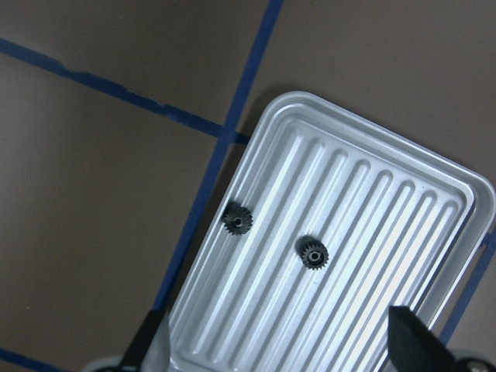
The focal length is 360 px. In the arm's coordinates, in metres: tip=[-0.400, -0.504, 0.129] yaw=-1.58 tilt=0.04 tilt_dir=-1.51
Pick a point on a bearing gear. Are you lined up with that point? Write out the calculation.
Bearing gear: pixel (236, 218)
Where the gripper would land: (258, 239)
Gap right in the picture: about -0.018 m
Gap up in the picture: about 0.020 m
Picture right, in the arm's axes = (cos(yaw), sin(yaw)) = (cos(-1.58), sin(-1.58)) = (-0.009, -1.000)
Picture up, in the arm's axes = (-sin(yaw), cos(yaw)) = (1.000, -0.009)
Move = gap right * picture right + gap up * picture up = -0.018 * (-0.009, -1.000) + 0.020 * (1.000, -0.009) = (0.020, 0.018) m
Goal = tip + move = (-0.400, -0.504) + (0.020, 0.018) = (-0.380, -0.486) m
Length of the move = sqrt(0.020^2 + 0.018^2) = 0.027 m
Lined up (within 0.02 m)? 0.027 >= 0.02, so no
